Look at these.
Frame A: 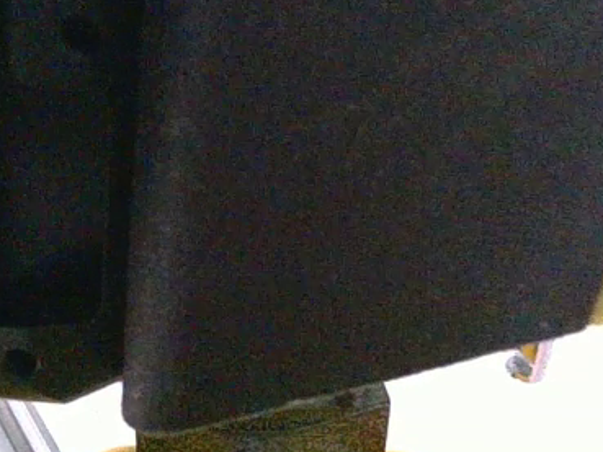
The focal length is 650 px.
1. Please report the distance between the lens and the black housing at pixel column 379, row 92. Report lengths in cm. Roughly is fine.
4 centimeters.
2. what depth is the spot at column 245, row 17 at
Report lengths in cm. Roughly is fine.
4 centimeters.
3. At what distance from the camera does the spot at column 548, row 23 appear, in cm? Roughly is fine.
4 centimeters.
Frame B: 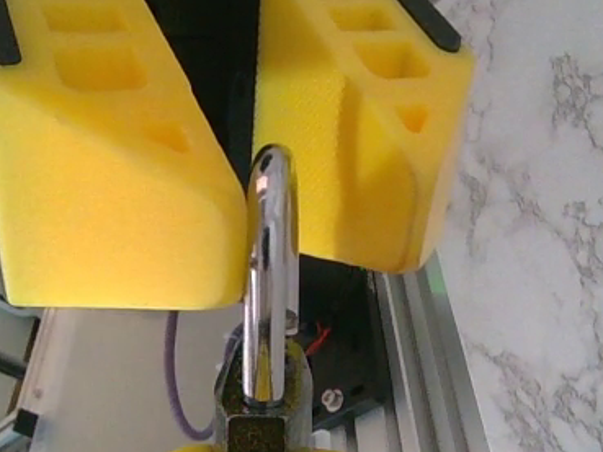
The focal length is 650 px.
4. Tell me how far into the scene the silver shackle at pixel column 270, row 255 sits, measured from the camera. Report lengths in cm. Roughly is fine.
7 centimeters.
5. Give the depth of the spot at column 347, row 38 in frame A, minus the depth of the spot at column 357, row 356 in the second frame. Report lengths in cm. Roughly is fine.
-36 centimeters.
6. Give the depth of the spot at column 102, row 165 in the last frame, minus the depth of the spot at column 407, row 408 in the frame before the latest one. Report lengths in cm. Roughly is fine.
-10 centimeters.
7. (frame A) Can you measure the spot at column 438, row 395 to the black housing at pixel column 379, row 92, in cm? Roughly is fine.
14 centimeters.
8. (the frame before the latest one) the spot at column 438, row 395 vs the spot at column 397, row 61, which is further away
The spot at column 438, row 395.
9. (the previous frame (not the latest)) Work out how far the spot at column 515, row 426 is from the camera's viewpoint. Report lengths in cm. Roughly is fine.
16 centimeters.
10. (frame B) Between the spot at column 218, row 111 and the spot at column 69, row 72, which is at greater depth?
The spot at column 218, row 111.
